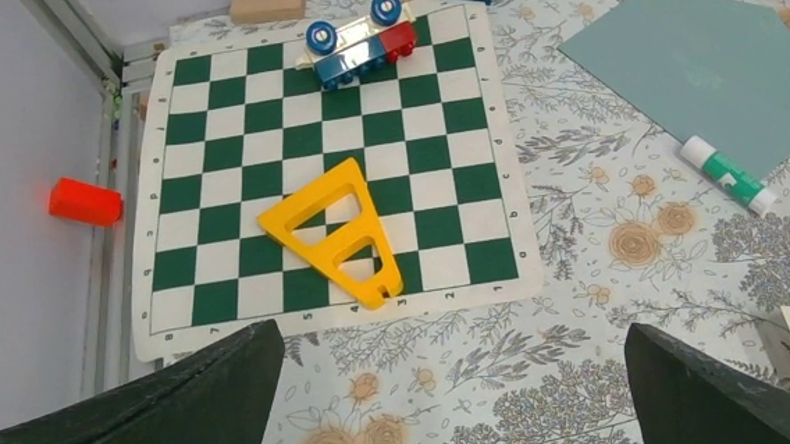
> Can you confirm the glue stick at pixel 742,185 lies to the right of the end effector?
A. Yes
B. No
A
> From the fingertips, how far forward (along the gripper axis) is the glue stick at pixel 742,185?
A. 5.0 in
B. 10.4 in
B
